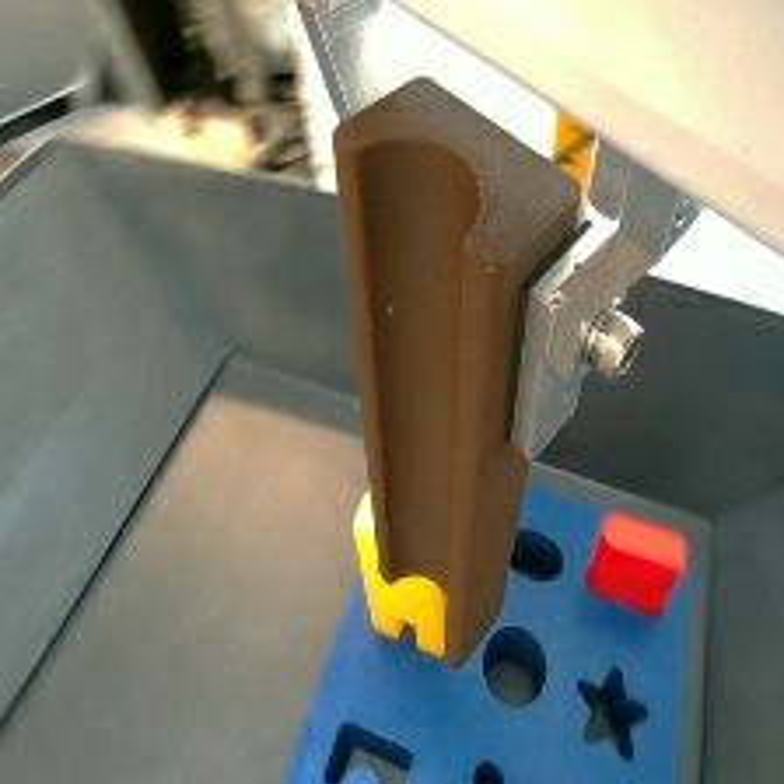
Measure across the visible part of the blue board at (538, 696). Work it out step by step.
Real span ≈ 23.7 cm
Edge pixels: (320, 684), (680, 704)
Span in pixels = √((680 - 320)² + (704 - 684)²) = 361 px
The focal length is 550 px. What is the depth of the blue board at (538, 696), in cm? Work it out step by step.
Depth = focal length · real span / span in pixels = 550 · 23.7 / 361 = 36.1 cm
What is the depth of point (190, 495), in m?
0.497
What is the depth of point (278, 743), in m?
0.397
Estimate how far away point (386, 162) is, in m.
0.115
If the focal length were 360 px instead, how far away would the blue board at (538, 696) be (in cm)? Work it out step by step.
Depth = focal length · real span / span in pixels = 360 · 23.7 / 361 = 23.6 cm
